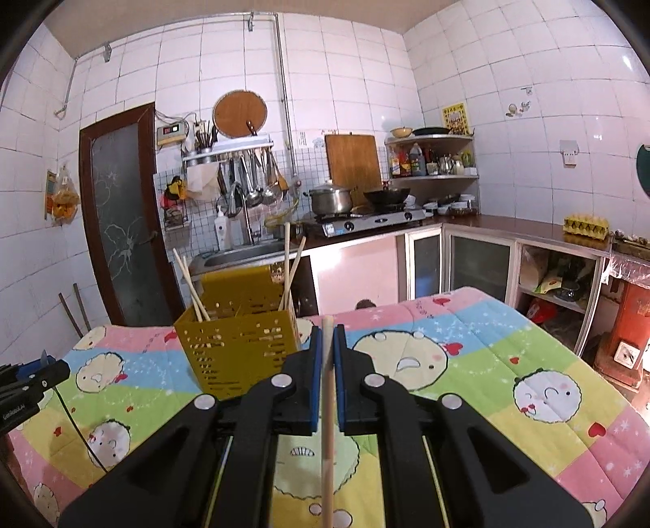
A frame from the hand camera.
Looking at point 386,141 and point 352,335, the one further back is point 386,141.
The scene depth at point 371,233 is one hundred thirty-four centimetres.
The Euclidean distance from point 364,345 to point 371,233 measures one hundred two centimetres.
Point 367,70 is at a depth of one hundred sixty-seven centimetres.
The estimated depth of point 364,345 from the camera is thirty-nine centimetres.
Comparing point 358,85 and point 150,282, the smaller distance from the camera belongs to point 150,282.
